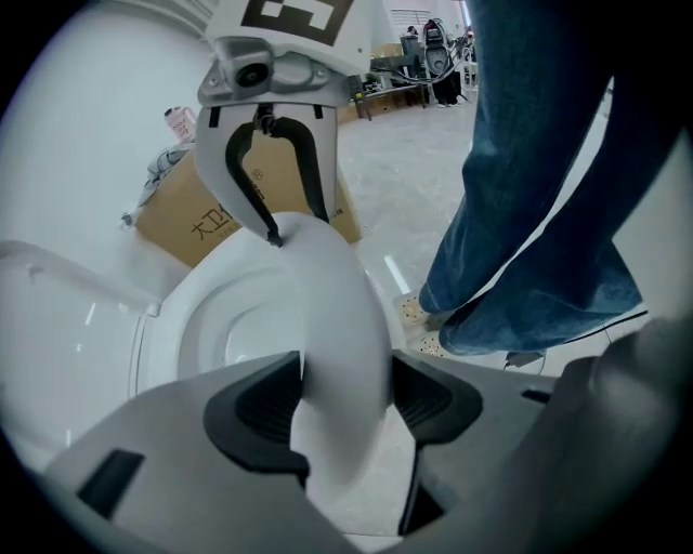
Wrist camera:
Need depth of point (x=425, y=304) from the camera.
Looks like 46.4 cm.

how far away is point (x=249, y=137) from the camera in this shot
8.7 cm or so.

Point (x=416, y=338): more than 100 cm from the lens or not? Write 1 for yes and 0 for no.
0

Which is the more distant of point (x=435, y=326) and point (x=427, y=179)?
The farther one is point (x=427, y=179).

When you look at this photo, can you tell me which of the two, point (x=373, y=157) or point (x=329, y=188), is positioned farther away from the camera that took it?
point (x=373, y=157)

